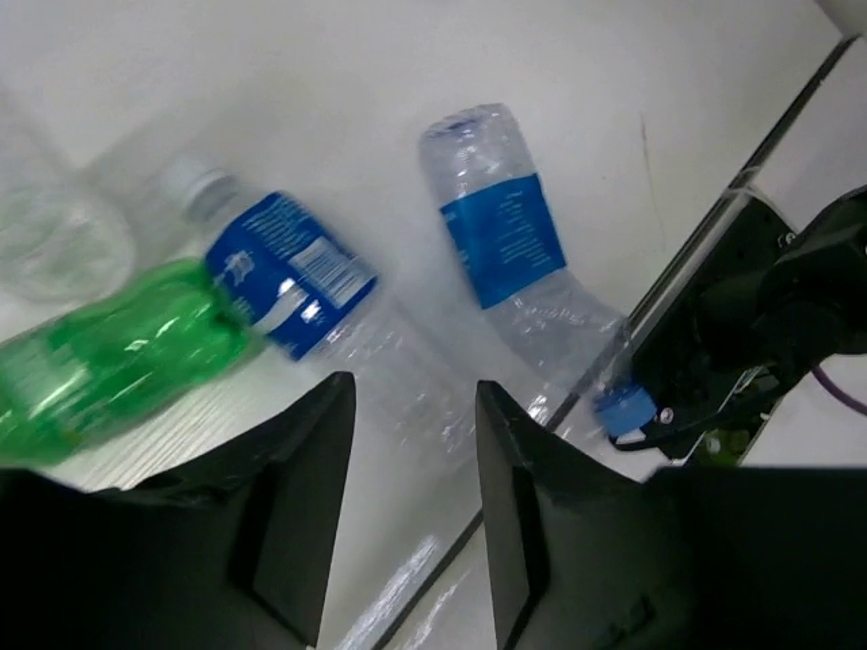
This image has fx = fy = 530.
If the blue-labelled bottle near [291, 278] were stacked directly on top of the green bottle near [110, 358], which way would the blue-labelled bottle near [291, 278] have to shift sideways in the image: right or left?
Left

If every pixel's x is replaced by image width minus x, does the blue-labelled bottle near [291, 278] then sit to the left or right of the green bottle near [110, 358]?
Left

